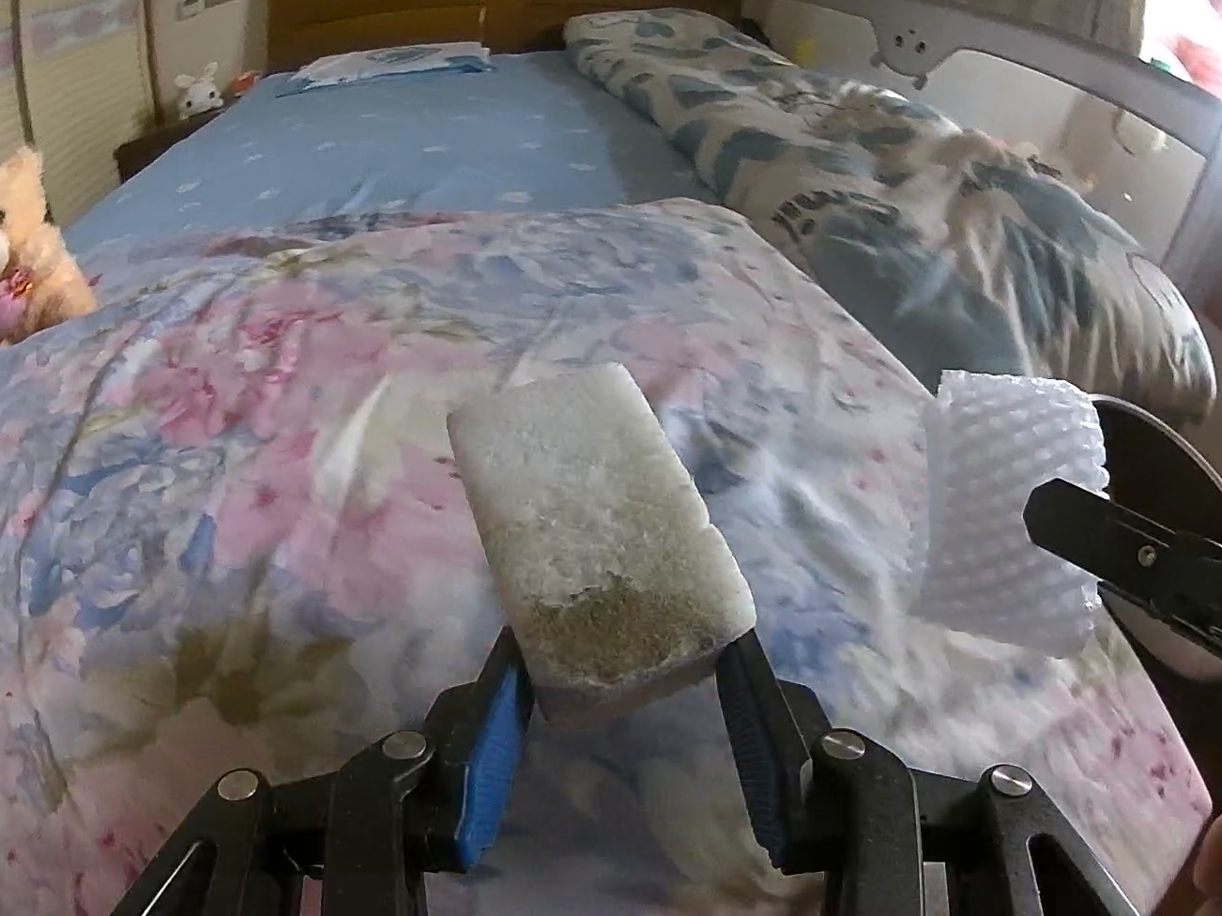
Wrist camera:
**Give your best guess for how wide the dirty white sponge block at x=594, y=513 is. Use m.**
0.045

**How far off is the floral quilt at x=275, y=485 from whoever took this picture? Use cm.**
19.8

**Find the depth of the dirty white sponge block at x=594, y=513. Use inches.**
4.6

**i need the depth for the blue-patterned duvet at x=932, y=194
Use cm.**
45.0

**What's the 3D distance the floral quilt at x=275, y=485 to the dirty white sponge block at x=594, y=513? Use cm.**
15.3

